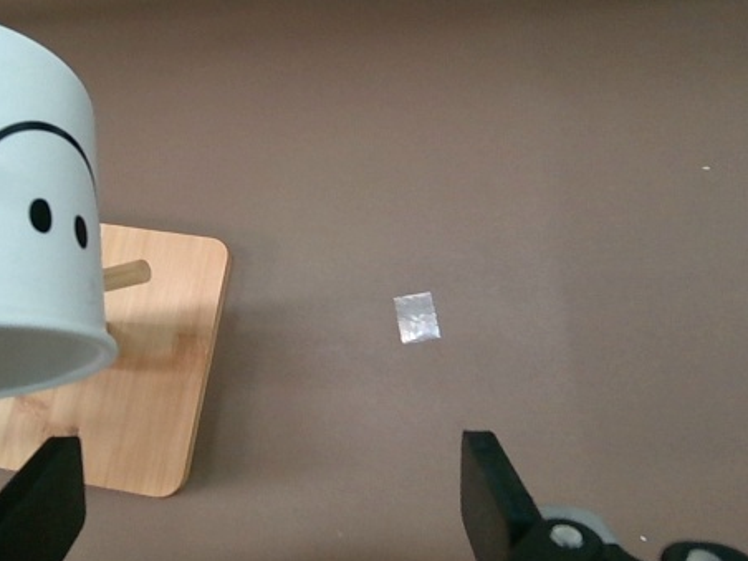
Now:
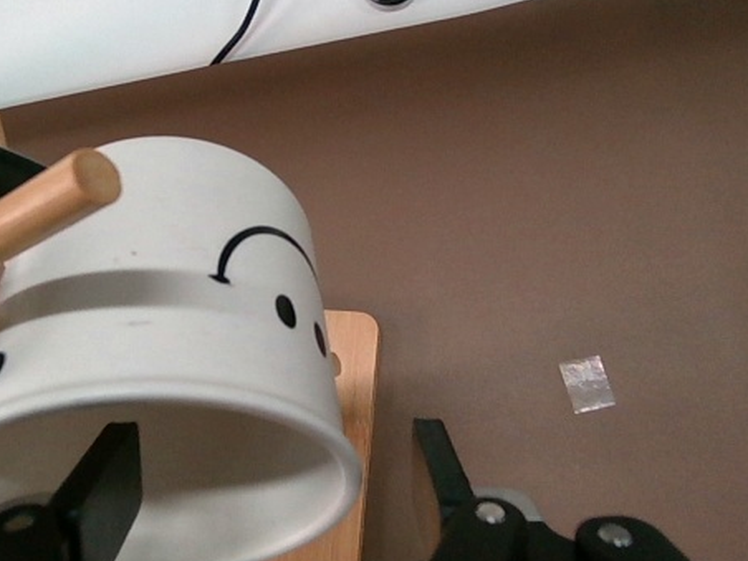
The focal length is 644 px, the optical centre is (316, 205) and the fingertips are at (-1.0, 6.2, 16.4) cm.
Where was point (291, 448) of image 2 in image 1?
[44, 354]
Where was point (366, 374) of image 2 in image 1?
[210, 298]
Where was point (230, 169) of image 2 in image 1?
out of view
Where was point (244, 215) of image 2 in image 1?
[12, 108]
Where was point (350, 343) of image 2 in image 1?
[199, 267]
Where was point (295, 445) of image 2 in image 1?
[46, 352]
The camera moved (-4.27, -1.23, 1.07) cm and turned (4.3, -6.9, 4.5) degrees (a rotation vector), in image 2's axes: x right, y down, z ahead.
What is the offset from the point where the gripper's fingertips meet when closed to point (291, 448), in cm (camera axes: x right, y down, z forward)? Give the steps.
Match in image 1: (44, 354)
Lens distortion: small
Corrected for the turn = (44, 354) rotated by (-4.3, 6.9, -4.5) degrees = (141, 416)
Parallax in x = 141 − 291 = -150 px
Pixels from centre = 141 − 316 = -175 px
Depth = (focal length × move right − pixels from centre × move ahead) ÷ parallax = (644 × (-4.27) − (-175) × 1.07) ÷ (-150) = (-2749.88 − (-187.25)) ÷ (-150) = -2562.63 ÷ (-150) = 17.1 cm
Right of the camera = (x − centre x) × depth ÷ focal length = (291 − 316) × 17.1 ÷ 644 = -0.7 cm
Down from the camera = (y − centre y) × depth ÷ focal length = (448 − 205) × 17.1 ÷ 644 = 6.5 cm
From the fingertips = (right, down, depth) − fingertips = (-0.7, 6.5, 17.1) − (-1.0, 6.2, 16.4) = (0.3, 0.3, 0.7) cm
Between the fingers? maybe
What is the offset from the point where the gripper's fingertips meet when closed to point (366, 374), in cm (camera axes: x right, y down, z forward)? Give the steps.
Match in image 1: (210, 298)
Lens distortion: small
Corrected for the turn = (210, 298) rotated by (-4.3, 6.9, -4.5) degrees = (297, 352)
Parallax in x = 297 − 366 = -69 px
Pixels from centre = 297 − 316 = -19 px
Depth = (focal length × move right − pixels from centre × move ahead) ÷ parallax = (644 × (-4.27) − (-19) × 1.07) ÷ (-69) = (-2749.88 − (-20.33)) ÷ (-69) = -2729.55 ÷ (-69) = 39.6 cm
Right of the camera = (x − centre x) × depth ÷ focal length = (366 − 316) × 39.6 ÷ 644 = 3.1 cm
Down from the camera = (y − centre y) × depth ÷ focal length = (374 − 205) × 39.6 ÷ 644 = 10.4 cm
From the fingertips = (right, down, depth) − fingertips = (3.1, 10.4, 39.6) − (-1.0, 6.2, 16.4) = (4.1, 4.2, 23.2) cm
Between the fingers? no
